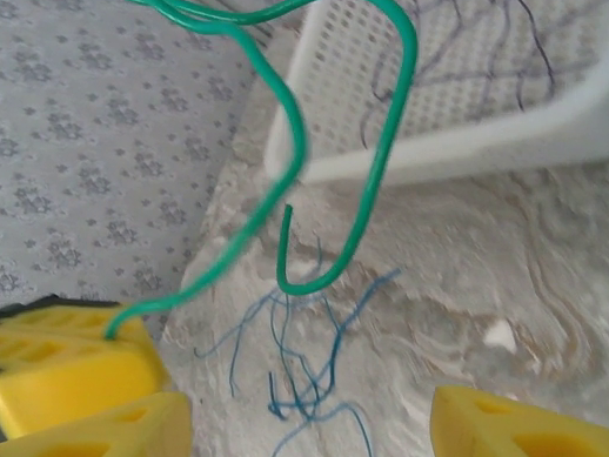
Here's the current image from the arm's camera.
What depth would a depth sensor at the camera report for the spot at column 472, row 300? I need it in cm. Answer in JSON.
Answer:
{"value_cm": 30.3}
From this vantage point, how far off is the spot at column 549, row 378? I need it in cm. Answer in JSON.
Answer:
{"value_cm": 24.7}
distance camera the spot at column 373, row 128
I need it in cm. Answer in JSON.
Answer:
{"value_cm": 41.0}
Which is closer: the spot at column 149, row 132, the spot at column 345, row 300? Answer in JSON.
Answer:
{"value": "spot at column 345, row 300"}
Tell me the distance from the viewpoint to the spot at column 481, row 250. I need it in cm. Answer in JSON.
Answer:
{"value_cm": 31.0}
